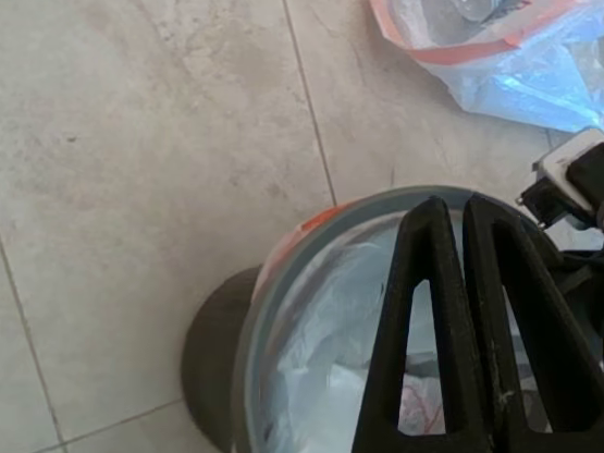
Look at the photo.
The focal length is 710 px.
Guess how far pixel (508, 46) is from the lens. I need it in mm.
The depth of pixel (508, 46) is 625 mm.
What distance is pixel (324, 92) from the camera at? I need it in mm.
Judging by eye, pixel (324, 92) is 745 mm from the camera.
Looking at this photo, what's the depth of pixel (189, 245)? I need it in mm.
The range from the camera to pixel (189, 245) is 687 mm.
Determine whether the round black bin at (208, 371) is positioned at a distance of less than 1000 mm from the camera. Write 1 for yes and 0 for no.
1
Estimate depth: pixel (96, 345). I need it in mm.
In this image, the depth of pixel (96, 345) is roughly 652 mm.
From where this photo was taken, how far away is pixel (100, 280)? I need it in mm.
The distance between the lens and pixel (100, 280) is 658 mm.
